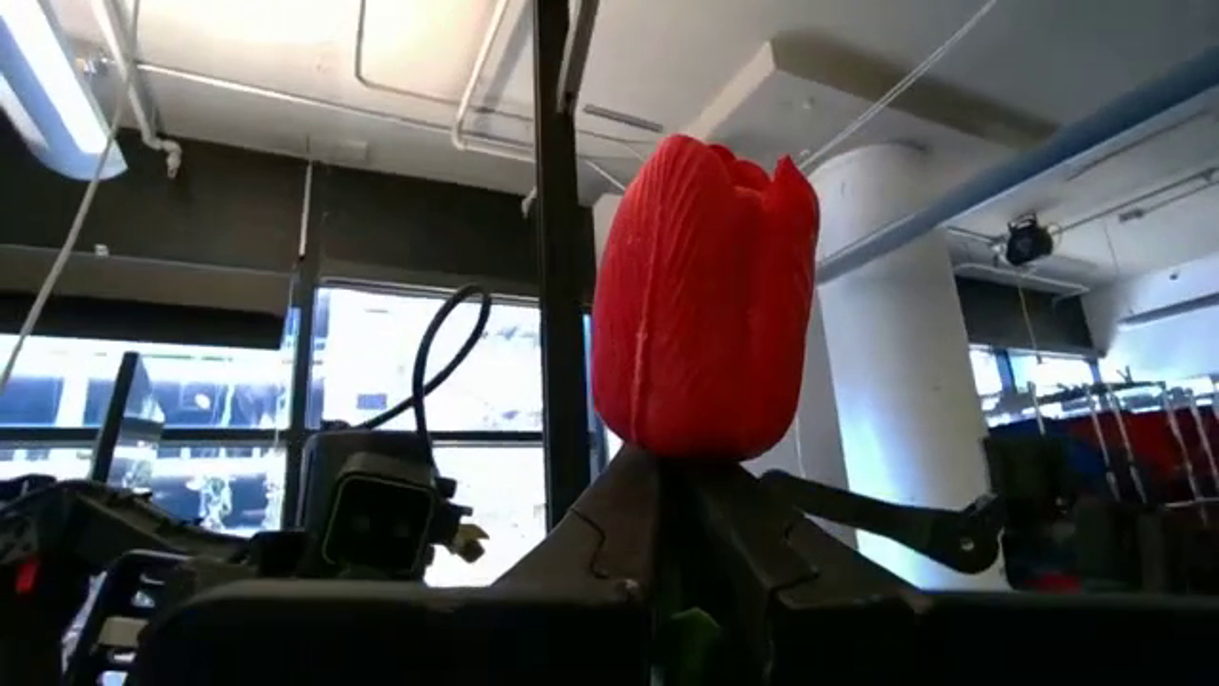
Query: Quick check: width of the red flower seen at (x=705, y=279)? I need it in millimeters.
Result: around 33 mm
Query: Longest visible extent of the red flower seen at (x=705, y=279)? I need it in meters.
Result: around 0.048 m
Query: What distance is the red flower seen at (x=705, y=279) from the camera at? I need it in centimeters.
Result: around 9.1 cm
